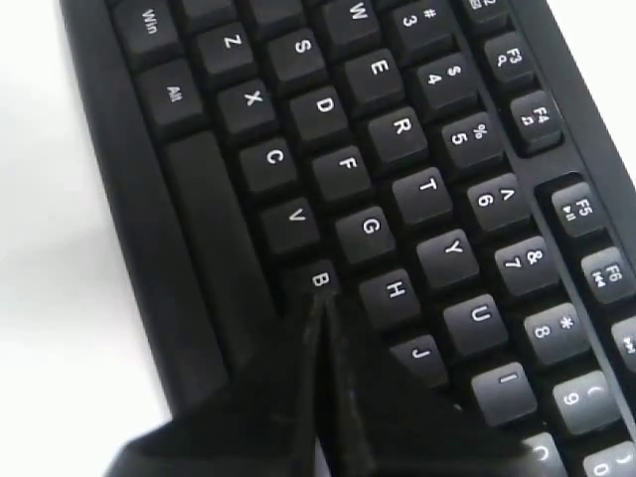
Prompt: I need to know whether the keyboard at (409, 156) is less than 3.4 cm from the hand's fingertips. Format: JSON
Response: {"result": false}

